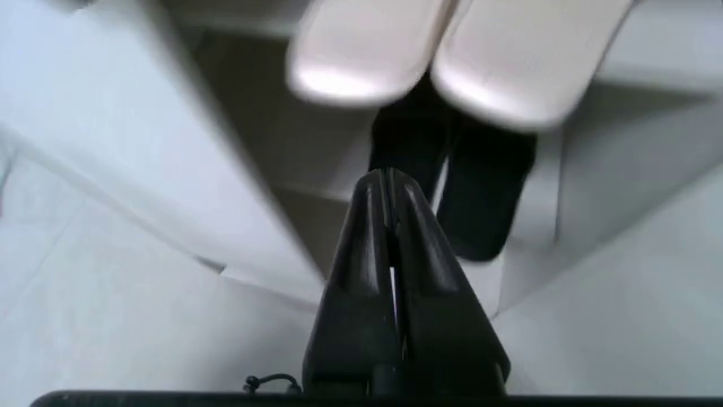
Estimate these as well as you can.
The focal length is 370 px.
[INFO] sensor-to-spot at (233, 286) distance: 76.8cm.
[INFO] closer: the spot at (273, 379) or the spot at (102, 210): The spot at (273, 379).
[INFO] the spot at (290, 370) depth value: 67.8cm.
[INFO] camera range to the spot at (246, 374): 68.4cm.
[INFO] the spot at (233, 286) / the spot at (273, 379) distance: 20.5cm.
